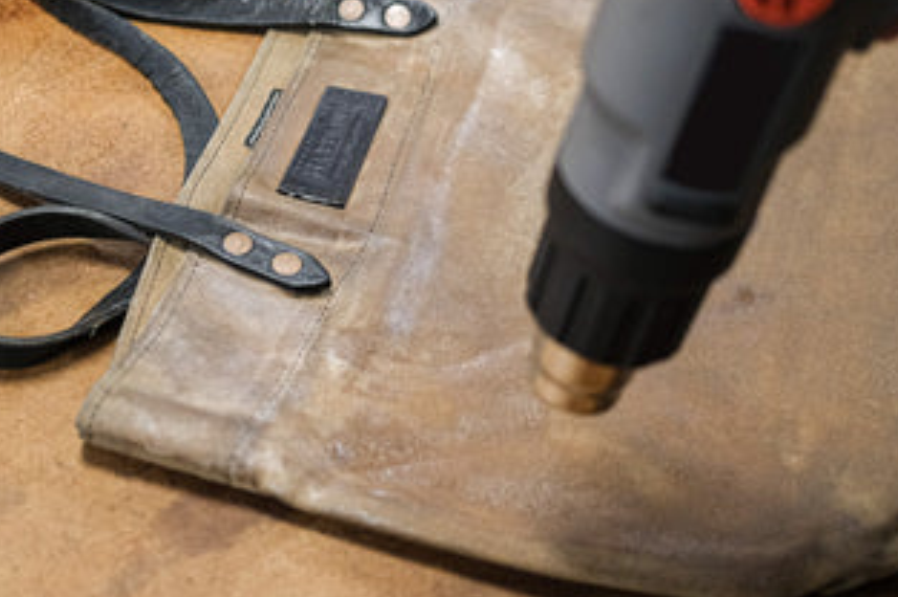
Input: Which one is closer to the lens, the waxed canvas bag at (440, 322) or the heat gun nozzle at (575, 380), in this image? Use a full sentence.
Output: Depth-wise, of the waxed canvas bag at (440, 322) and the heat gun nozzle at (575, 380), the nearer is the heat gun nozzle.
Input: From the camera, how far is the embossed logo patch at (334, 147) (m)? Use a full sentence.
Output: The distance from the camera to the embossed logo patch at (334, 147) is 0.883 metres.
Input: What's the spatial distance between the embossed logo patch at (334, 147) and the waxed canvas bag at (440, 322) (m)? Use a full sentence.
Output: Taking depth into account, the embossed logo patch at (334, 147) and the waxed canvas bag at (440, 322) are 0.112 metres apart.
